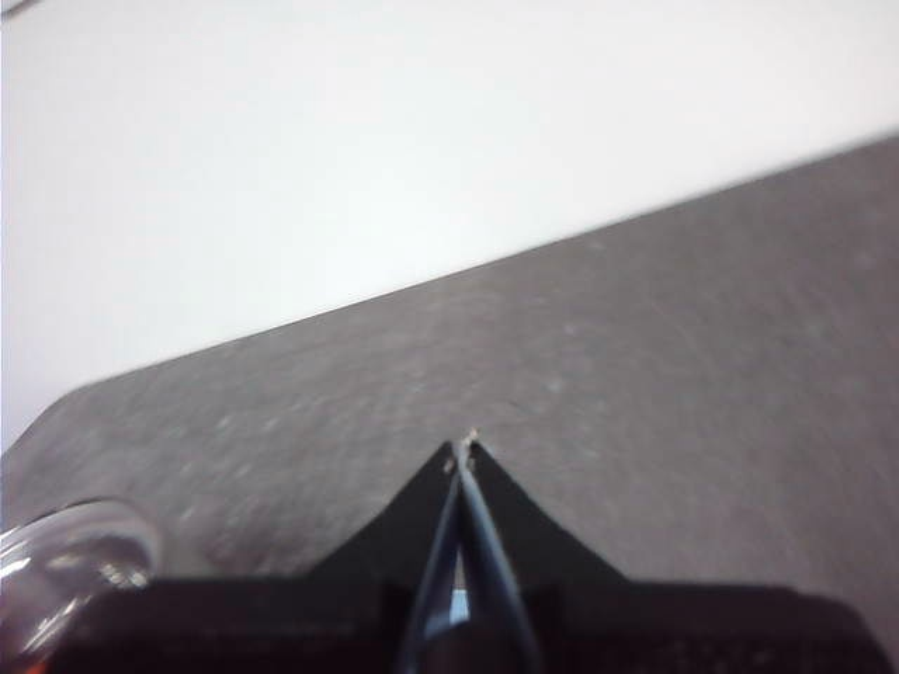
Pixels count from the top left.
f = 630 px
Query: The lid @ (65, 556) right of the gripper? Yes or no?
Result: no
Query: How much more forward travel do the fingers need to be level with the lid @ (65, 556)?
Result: ~0.240 m
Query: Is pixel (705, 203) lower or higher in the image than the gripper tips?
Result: higher
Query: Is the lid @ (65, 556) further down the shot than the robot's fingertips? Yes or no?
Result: yes
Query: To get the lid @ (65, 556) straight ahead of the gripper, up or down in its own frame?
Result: down
